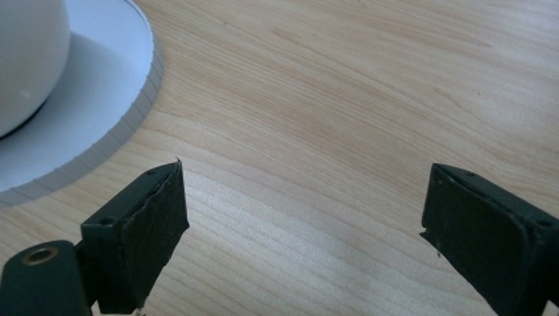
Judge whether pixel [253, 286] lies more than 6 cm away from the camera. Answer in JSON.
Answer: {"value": true}
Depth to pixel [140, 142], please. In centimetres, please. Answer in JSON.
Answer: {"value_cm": 16.3}
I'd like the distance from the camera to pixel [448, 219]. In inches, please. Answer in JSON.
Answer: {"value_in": 3.3}
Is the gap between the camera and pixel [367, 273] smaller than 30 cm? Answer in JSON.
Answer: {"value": true}
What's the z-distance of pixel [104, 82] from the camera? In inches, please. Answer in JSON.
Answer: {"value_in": 6.6}
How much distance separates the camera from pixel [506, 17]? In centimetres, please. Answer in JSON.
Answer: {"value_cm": 21.4}
